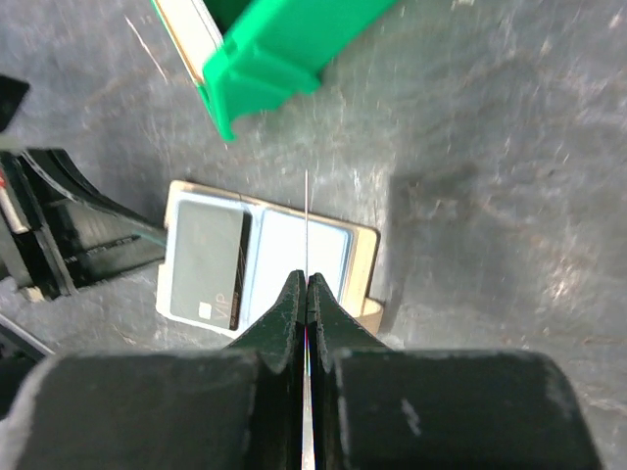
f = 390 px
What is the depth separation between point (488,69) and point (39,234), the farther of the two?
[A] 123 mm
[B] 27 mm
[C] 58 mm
[C] 58 mm
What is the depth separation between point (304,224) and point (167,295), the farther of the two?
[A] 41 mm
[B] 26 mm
[A] 41 mm
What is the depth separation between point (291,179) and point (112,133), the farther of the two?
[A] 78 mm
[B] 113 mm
[A] 78 mm
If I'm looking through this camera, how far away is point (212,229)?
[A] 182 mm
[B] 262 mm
[B] 262 mm
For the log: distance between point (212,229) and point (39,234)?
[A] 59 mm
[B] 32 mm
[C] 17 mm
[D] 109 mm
[D] 109 mm
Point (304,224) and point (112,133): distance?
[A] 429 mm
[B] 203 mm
[B] 203 mm
